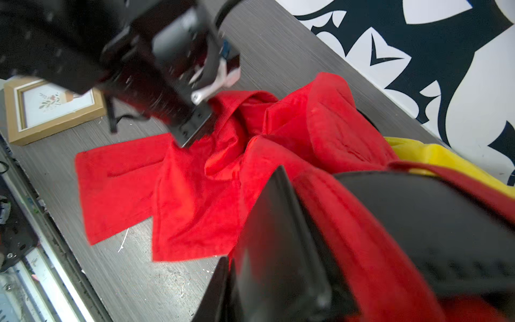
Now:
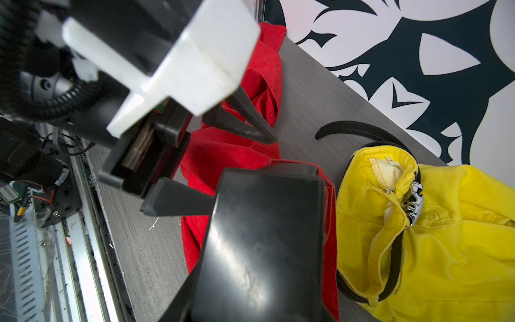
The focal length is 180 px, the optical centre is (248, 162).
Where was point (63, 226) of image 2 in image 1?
[25, 264]
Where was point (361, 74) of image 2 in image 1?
[337, 24]
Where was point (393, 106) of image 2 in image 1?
[372, 63]
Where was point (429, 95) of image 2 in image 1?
[410, 50]
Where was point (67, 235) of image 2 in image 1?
[32, 272]
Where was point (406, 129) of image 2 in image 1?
[384, 89]
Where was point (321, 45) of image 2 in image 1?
out of view
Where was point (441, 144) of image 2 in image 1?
[419, 104]
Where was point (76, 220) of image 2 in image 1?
[36, 256]
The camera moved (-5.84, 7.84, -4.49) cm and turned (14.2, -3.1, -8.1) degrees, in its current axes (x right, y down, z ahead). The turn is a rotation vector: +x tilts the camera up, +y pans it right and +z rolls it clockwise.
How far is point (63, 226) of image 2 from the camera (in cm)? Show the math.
In image 1: (25, 264)
Lens distortion: small, but non-square pixels can throw off triangulation
Estimated depth ≈ 35.3 cm
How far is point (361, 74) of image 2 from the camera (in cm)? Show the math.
In image 1: (337, 24)
Lens distortion: small, but non-square pixels can throw off triangulation
Estimated depth ≈ 53.6 cm
